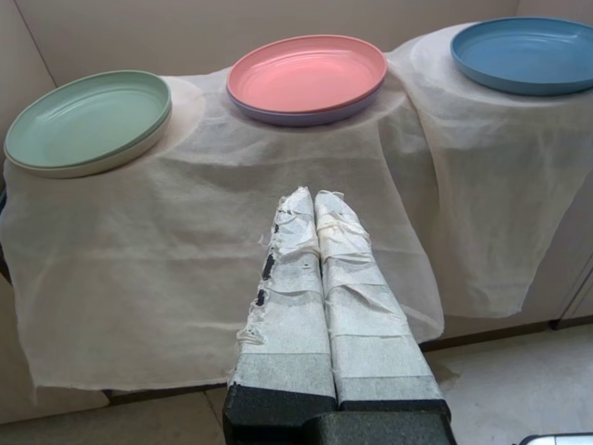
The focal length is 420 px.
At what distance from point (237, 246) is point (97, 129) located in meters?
0.229

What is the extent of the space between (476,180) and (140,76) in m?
0.449

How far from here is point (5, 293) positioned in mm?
492

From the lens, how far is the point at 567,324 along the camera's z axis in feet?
2.647

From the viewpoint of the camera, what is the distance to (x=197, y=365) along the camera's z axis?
44.5cm

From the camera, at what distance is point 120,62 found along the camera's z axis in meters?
0.714

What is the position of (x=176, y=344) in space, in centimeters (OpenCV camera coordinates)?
(-13.0, 13.1, 44.2)

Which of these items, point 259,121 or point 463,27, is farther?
point 463,27

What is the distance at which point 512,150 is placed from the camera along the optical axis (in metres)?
0.495

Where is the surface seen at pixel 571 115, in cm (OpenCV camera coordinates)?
(30.8, -12.0, 48.5)

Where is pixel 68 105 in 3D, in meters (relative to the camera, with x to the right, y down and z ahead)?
(-0.302, -0.154, 0.541)

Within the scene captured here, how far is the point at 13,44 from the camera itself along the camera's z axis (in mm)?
597

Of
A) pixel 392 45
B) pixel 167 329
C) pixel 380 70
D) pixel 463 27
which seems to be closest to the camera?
pixel 167 329

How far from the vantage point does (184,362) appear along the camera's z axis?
44.5 centimetres

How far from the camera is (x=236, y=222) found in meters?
0.463

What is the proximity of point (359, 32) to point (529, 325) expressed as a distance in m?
0.619

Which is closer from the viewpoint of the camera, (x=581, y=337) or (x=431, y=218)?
(x=431, y=218)

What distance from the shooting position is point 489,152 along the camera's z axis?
0.494 metres

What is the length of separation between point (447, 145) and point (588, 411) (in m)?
0.551

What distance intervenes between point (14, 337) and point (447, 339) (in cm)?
70.4

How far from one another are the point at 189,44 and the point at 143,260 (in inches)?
17.15

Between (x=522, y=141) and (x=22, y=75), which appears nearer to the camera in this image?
(x=522, y=141)

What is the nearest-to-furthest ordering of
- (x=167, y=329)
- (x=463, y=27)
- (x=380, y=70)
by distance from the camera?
(x=167, y=329) < (x=380, y=70) < (x=463, y=27)
